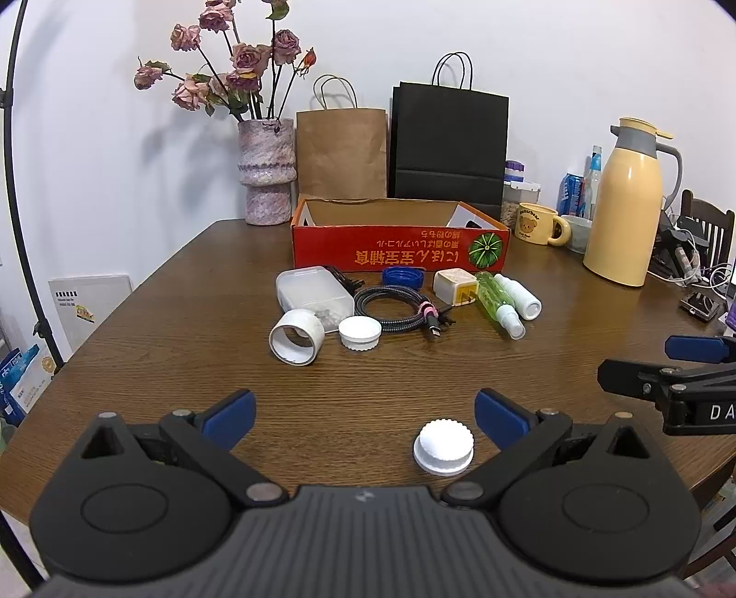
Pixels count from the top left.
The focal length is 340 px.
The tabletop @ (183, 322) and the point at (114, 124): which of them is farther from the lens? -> the point at (114, 124)
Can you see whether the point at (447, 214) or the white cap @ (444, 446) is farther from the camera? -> the point at (447, 214)
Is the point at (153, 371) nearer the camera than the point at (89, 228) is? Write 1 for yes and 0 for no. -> 1
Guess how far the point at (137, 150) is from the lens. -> around 0.72m
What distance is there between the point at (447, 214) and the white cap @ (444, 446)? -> around 0.59m
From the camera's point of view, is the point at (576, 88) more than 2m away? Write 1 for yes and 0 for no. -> 0
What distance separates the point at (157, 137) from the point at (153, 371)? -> around 0.76m
